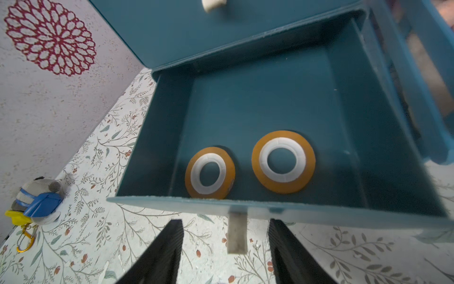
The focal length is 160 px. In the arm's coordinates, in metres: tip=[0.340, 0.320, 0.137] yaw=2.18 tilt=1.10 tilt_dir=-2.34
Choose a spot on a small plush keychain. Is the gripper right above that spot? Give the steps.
Small plush keychain: at (37, 206)
Where the gripper would land: (231, 231)
Offset right in the picture ≈ -0.432 m
Offset up in the picture ≈ 0.060 m
Picture right, in the arm's axes = (cos(yaw), sin(yaw)) = (cos(2.18), sin(2.18)) = (-0.572, 0.820)
Picture up, in the arm's axes = (-sin(yaw), cos(yaw)) = (-0.820, -0.572)
Move = offset right × picture right + offset up × picture up = -0.432 × (-0.572, 0.820) + 0.060 × (-0.820, -0.572) = (0.198, -0.389) m
New position = tip + move = (0.340, 0.320) + (0.198, -0.389) = (0.538, -0.069) m
Distance to move = √(0.198² + (-0.389)²) = 0.436 m
Lined up (within 0.02 m)? 0.436 ≥ 0.02, so no
